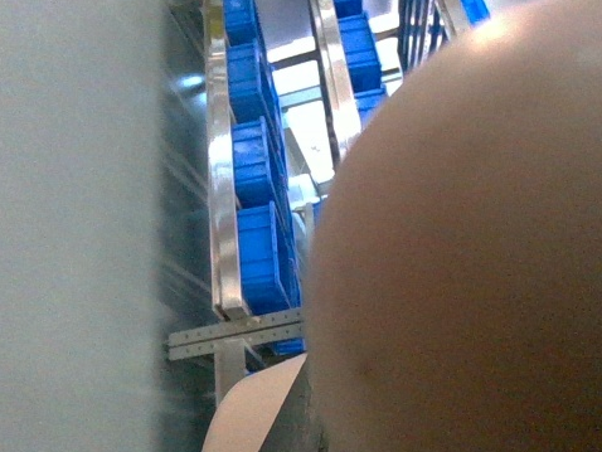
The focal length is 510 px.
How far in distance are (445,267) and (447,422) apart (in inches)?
0.64

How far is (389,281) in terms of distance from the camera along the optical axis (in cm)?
5.6

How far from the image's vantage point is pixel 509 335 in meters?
0.05

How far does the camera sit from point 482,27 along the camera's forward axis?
0.06 meters

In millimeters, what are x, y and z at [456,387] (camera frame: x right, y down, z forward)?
(16, 17, 51)

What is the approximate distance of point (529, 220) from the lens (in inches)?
1.93

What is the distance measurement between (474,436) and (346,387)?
15 mm

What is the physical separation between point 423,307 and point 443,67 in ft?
0.10

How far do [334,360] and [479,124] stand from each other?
0.105 ft

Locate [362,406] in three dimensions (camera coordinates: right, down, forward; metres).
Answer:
(0.007, 0.021, 0.058)

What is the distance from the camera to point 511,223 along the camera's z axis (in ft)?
0.16

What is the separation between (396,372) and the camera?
5.5cm

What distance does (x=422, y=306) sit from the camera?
0.174ft

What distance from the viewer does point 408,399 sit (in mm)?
54

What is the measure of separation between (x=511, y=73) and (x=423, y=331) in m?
0.03

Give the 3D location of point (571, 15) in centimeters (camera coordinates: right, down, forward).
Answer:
(3.0, -2.3, 5.4)

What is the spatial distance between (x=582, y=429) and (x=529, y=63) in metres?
0.04

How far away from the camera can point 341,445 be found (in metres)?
0.06
